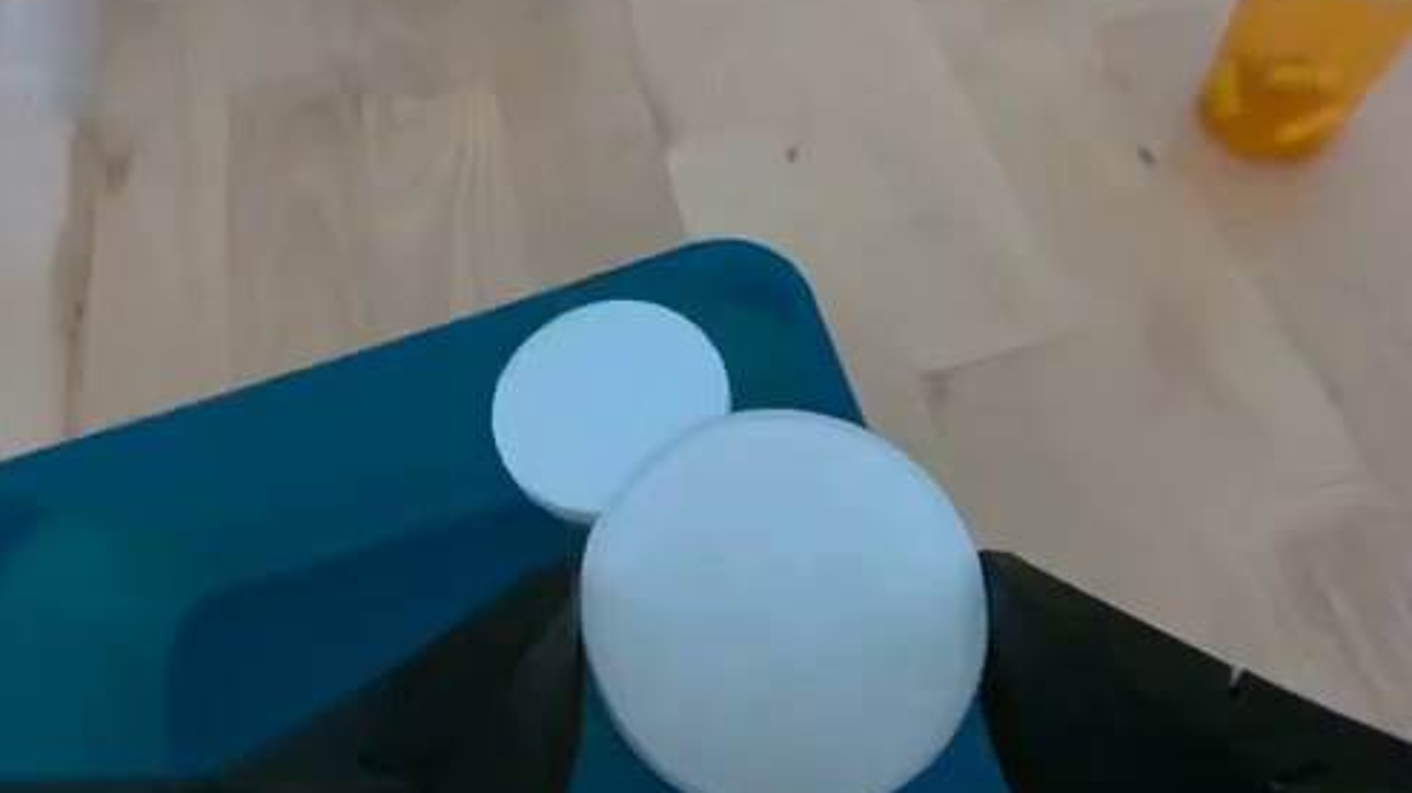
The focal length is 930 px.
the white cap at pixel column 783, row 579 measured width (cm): 4.3
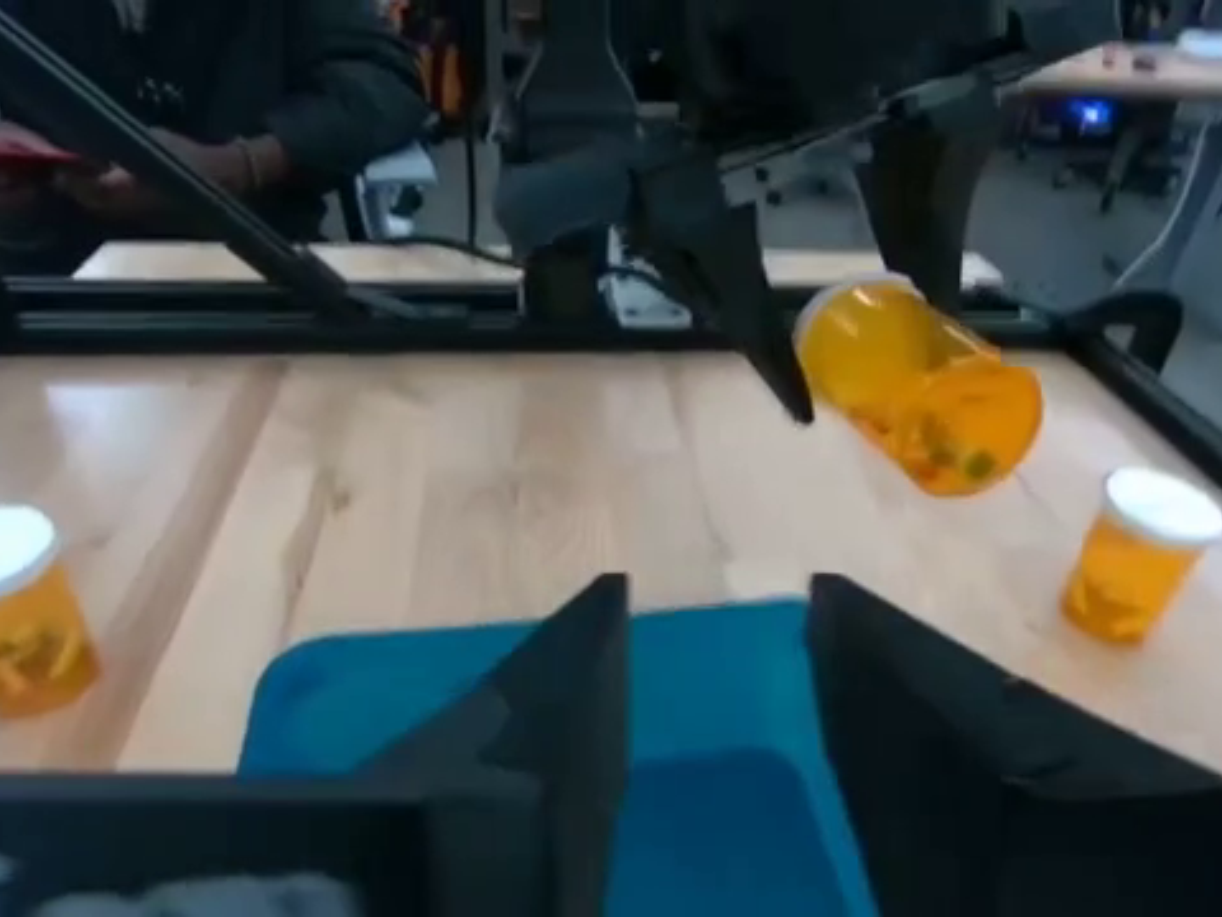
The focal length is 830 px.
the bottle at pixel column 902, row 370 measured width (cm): 4.1
